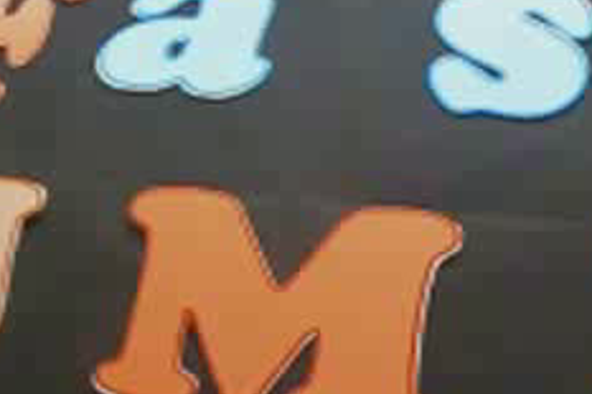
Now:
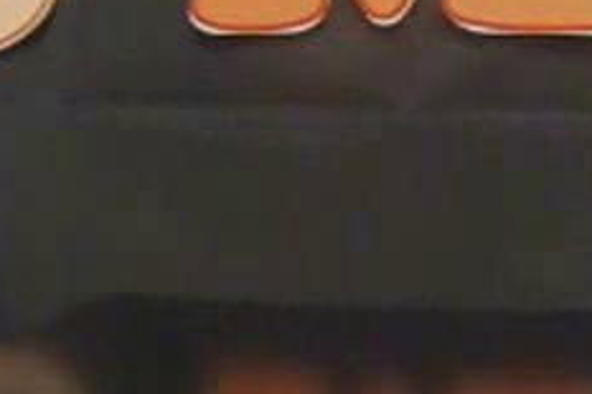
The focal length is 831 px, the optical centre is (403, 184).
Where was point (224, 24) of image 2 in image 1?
[118, 391]
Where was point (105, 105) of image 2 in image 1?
out of view
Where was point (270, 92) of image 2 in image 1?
out of view
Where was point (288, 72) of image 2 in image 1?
out of view
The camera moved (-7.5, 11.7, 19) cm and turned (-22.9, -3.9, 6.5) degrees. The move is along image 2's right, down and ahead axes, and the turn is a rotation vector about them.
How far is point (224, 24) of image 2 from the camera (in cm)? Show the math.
Same point in image 1: (118, 391)
Lens distortion: too large to triangulate
Depth ≈ 81.3 cm
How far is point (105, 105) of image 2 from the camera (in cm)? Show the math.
Same point in image 1: out of view, so can't triangulate
Depth ≈ 84.9 cm
